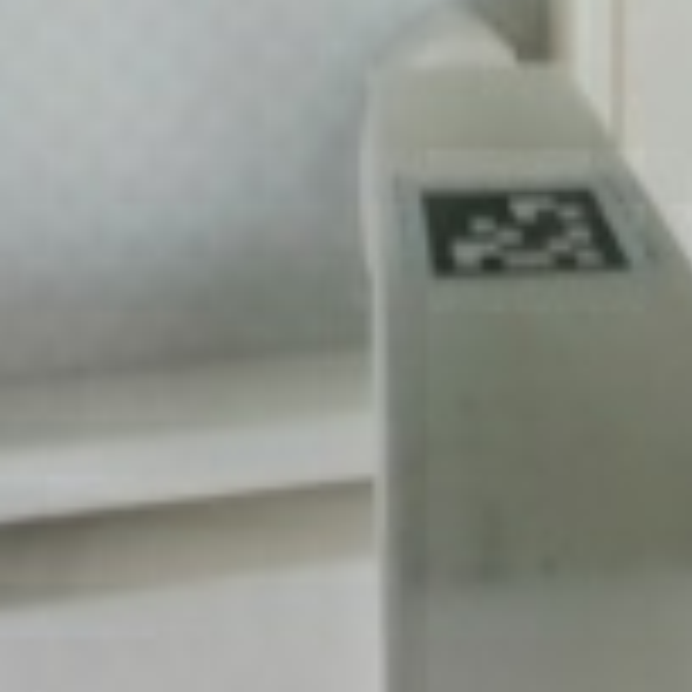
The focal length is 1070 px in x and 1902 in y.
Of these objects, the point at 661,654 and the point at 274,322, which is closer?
the point at 661,654

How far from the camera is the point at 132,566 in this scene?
187 millimetres

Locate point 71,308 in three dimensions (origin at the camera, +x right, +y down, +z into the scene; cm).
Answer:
(-5.1, -0.4, 20.5)

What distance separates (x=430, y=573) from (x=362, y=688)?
12.3cm

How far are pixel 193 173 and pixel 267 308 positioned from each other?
0.020m

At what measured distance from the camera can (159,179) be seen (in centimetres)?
20.2

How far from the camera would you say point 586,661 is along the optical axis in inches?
2.69

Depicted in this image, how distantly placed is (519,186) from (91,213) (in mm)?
103

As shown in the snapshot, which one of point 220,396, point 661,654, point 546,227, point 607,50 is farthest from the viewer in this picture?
point 220,396

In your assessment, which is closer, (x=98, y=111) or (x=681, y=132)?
(x=681, y=132)

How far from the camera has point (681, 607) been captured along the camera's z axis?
6.8 cm

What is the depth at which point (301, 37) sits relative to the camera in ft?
0.652

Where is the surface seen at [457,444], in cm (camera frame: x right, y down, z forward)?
(0.8, 0.4, 8.1)

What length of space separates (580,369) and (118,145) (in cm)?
13.0

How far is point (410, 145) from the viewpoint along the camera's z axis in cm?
13.8

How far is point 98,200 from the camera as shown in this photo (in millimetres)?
202

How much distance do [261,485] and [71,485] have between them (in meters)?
0.031

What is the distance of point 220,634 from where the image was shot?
18.7cm

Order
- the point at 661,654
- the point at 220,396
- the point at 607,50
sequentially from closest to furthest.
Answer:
the point at 661,654 < the point at 607,50 < the point at 220,396

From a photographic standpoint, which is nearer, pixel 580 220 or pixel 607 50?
pixel 580 220

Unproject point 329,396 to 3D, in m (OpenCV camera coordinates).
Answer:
(-0.003, 0.005, 0.190)

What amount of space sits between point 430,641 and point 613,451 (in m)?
0.019

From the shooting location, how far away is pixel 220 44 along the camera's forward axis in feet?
0.652
